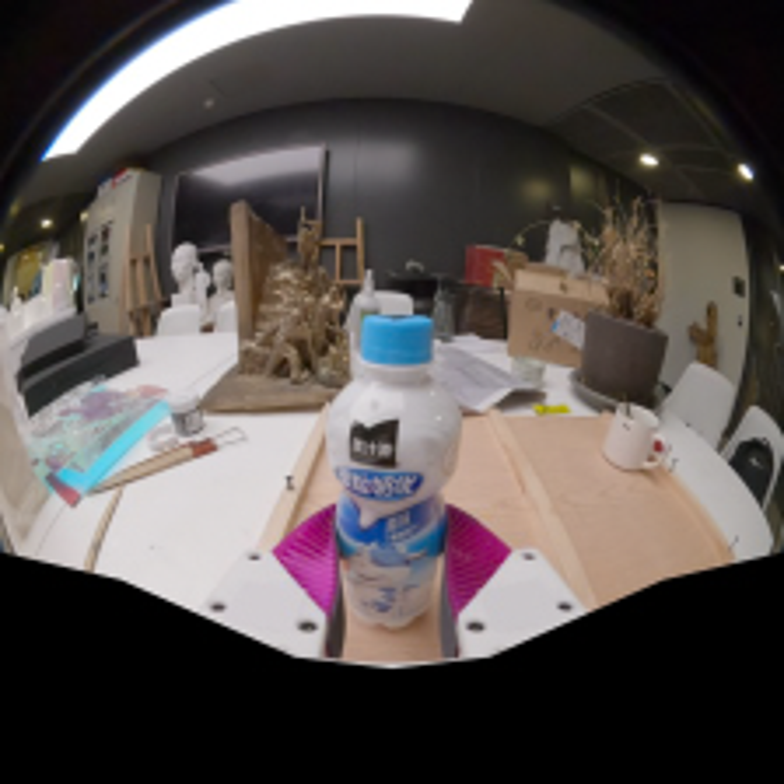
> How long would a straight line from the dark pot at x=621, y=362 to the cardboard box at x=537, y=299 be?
Approx. 38.4cm
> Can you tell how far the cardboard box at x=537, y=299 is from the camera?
Approx. 81.3cm
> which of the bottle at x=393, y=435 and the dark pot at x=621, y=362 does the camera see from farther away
The dark pot
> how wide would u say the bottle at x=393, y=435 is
Approx. 4.3cm
